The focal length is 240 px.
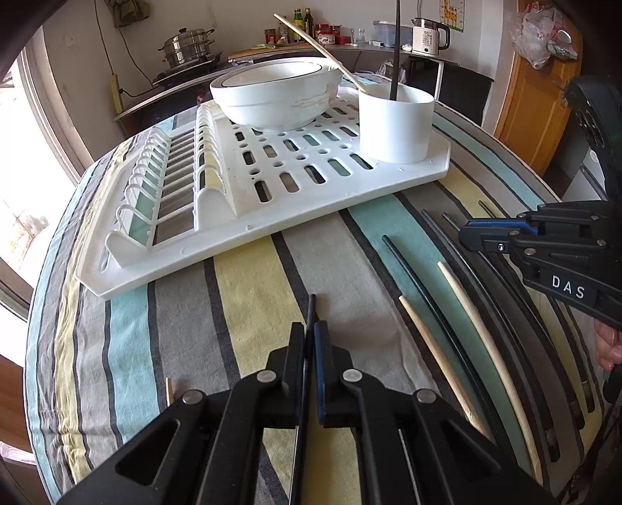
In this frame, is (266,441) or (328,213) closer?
(266,441)

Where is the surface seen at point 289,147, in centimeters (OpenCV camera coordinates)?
(-1.9, -12.5, 22.7)

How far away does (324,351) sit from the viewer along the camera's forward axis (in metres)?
0.093

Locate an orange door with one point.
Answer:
[544, 97]

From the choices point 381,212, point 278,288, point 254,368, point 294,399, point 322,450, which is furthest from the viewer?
point 381,212

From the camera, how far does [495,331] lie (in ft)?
0.375

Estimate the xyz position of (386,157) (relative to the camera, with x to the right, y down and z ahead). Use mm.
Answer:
(70, -96, 187)

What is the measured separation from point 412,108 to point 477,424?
21.6 cm

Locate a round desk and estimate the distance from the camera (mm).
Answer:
[253,280], 149 mm

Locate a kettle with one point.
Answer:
(427, 31)

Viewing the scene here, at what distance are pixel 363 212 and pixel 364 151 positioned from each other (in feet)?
0.248

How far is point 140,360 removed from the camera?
4.79 inches

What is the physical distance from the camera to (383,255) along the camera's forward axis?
151 mm

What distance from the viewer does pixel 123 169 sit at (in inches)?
10.27

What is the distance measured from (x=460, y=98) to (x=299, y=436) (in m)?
2.023

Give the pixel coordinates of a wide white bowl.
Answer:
[271,93]

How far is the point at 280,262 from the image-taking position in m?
0.154

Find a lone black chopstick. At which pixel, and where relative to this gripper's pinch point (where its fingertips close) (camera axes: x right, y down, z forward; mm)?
(311, 310), offset (2, -10, 4)

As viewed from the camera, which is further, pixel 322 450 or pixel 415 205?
pixel 415 205

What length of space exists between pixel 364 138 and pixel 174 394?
24.6 centimetres

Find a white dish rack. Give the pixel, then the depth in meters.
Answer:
(271,187), 0.187 meters

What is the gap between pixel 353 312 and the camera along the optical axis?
13.2 cm

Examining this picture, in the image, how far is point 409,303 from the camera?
12.9 centimetres
